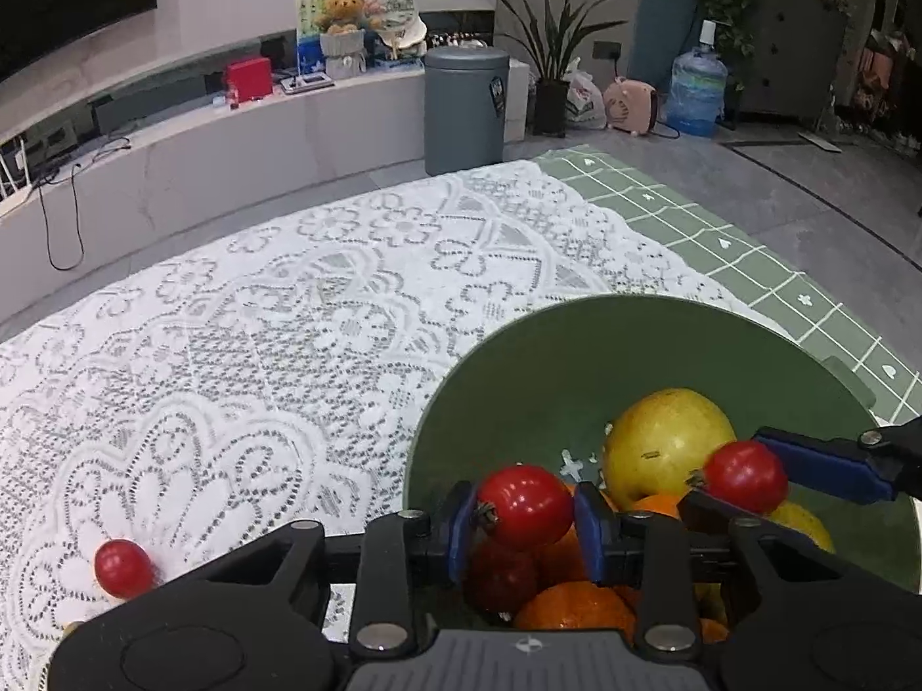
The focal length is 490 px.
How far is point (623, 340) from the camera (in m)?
0.222
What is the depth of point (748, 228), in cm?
138.1
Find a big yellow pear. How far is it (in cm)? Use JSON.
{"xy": [669, 432], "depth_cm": 19.4}
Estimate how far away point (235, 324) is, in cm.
30.1
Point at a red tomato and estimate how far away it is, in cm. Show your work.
Position in the image: (523, 503)
Edge pixels: (513, 466), (536, 547)
Size in pixels = sqrt((536 - 513)**2 + (547 - 466)**2) = 84 px
True size ~ 2.6 cm
Distance = focal length * true size / size in pixels = 490 * 2.6 / 84 = 15.2 cm
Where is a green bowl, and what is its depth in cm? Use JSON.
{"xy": [542, 388], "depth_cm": 21.4}
